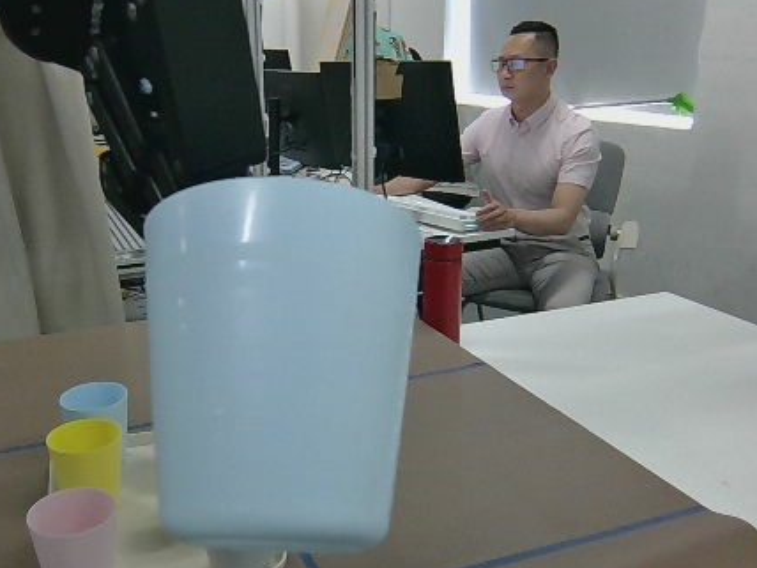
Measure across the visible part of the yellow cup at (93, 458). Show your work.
Real span ≈ 7.0 cm
Endpoints: (49, 457), (120, 460)
Span in the image = √((120 - 49)² + (460 - 457)²) = 71 px
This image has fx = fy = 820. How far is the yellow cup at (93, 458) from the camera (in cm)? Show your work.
Depth = focal length × real span / span in the image = 820 × 7.0 / 71 = 80.8 cm
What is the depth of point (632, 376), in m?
1.350
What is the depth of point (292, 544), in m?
0.235
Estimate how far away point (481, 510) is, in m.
0.830
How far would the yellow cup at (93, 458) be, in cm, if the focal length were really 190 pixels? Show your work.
Depth = focal length × real span / span in the image = 190 × 7.0 / 71 = 18.7 cm
